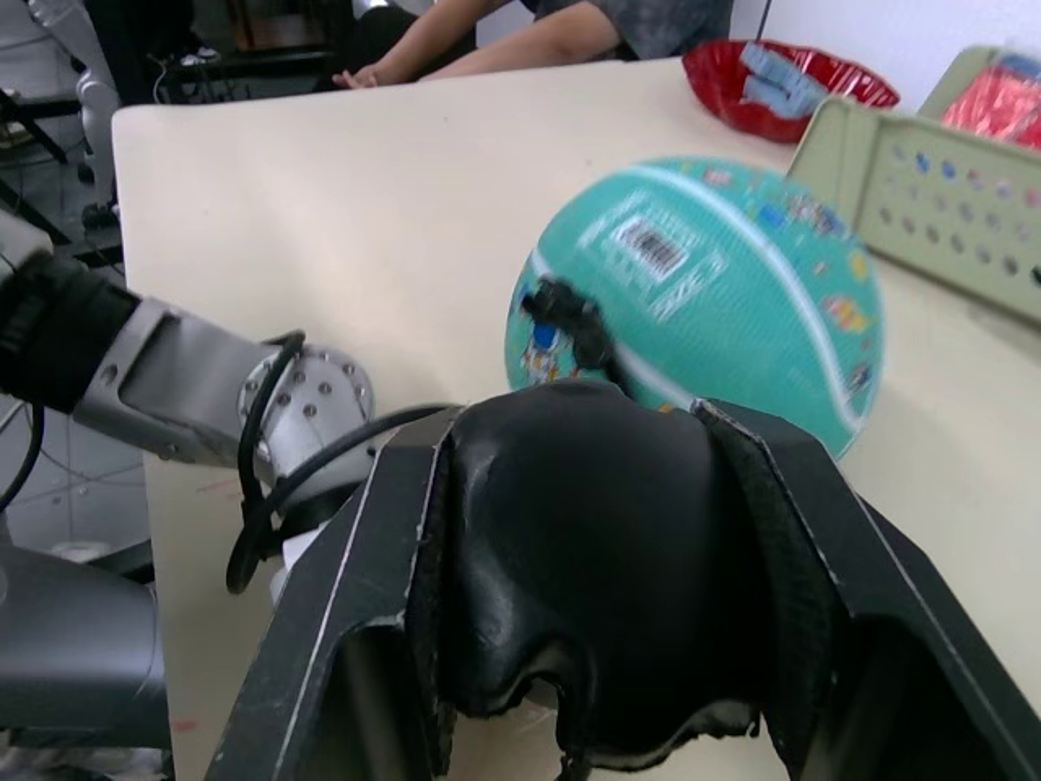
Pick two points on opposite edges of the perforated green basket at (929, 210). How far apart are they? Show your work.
True size ≈ 10.3 cm
Endpoints: (906, 265), (963, 131)
Size in pixels = √((963 - 906)² + (265 - 131)²) = 146 px
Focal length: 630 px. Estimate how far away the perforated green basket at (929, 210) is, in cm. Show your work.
Distance from the camera = focal length × true size / size in pixels = 630 × 10.3 / 146 = 44.4 cm
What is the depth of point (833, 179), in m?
0.52
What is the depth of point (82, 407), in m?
0.25
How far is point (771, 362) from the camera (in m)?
0.25
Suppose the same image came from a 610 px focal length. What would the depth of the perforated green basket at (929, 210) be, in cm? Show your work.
Distance from the camera = focal length × true size / size in pixels = 610 × 10.3 / 146 = 43.0 cm
